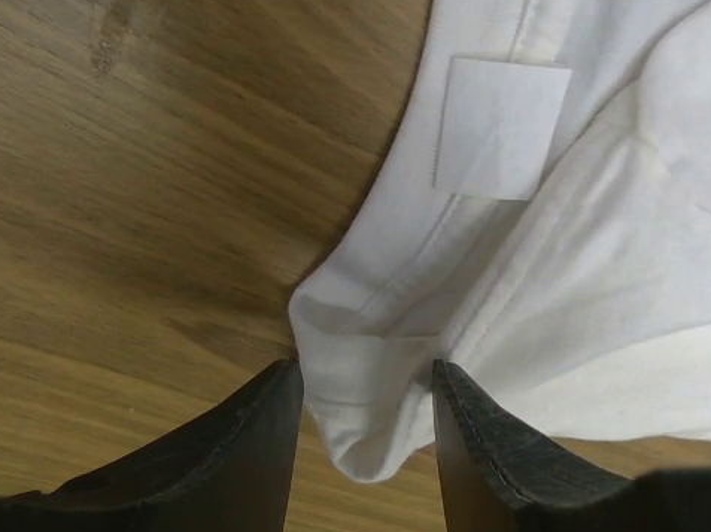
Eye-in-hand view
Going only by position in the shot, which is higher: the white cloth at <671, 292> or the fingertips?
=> The white cloth at <671, 292> is higher in the shot.
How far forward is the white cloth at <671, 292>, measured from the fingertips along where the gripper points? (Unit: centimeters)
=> 1.2 centimeters along the approach axis.
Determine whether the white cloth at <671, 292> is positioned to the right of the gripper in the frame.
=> yes
